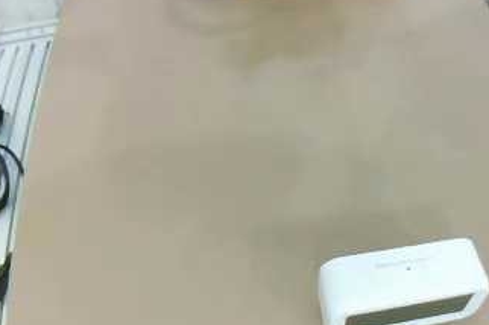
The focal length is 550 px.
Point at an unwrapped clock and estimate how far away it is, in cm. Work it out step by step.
Location: (404, 289)
Endpoints: (319, 303), (487, 275)
Size in the image = √((487 - 319)² + (303 - 275)²) = 170 px
Physical size ≈ 13.7 cm
Depth = focal length × physical size / size in the image = 550 × 13.7 / 170 = 44.3 cm
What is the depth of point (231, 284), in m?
0.495
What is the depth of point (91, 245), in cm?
50.7
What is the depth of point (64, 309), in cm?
47.1
